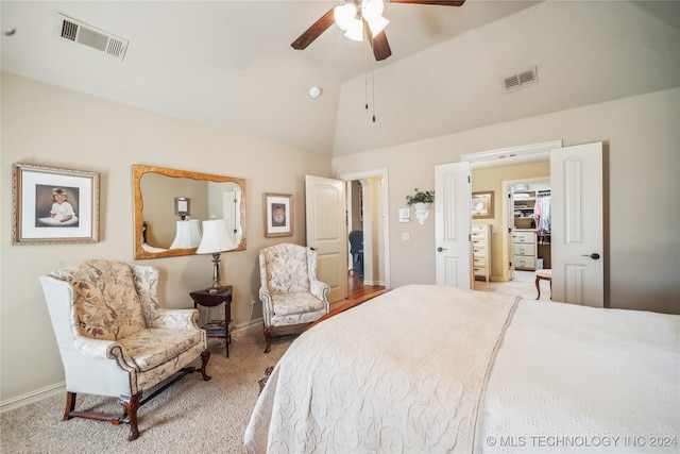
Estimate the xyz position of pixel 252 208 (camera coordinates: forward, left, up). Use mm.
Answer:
(3520, 1157, 238)

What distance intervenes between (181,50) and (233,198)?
153 centimetres

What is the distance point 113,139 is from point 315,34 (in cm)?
203

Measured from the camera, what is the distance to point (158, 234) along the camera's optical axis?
105 inches

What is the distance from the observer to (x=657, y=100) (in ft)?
8.15

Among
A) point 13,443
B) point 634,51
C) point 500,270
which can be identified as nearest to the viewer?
point 13,443

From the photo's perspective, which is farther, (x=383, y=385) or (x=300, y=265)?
(x=300, y=265)

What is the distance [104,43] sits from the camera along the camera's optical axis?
208 centimetres

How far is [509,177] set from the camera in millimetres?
5574

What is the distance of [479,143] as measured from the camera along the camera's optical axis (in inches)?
133

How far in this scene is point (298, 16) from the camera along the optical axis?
2355mm

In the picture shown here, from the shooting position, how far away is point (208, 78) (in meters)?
2.65

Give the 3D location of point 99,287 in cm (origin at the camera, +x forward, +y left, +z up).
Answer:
(202, 183, -46)

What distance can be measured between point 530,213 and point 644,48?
212 inches

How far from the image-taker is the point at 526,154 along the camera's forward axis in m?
3.15

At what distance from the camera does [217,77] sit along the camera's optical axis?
106 inches

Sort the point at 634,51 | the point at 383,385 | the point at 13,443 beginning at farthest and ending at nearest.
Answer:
the point at 634,51 > the point at 13,443 > the point at 383,385

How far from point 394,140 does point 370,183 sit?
6.05 ft

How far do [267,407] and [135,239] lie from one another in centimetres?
215

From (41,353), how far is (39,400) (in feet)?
1.09

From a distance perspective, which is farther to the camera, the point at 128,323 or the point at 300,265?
the point at 300,265

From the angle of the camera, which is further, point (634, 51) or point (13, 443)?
point (634, 51)

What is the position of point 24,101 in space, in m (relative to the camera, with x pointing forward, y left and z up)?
(2.00, 2.37, 0.94)
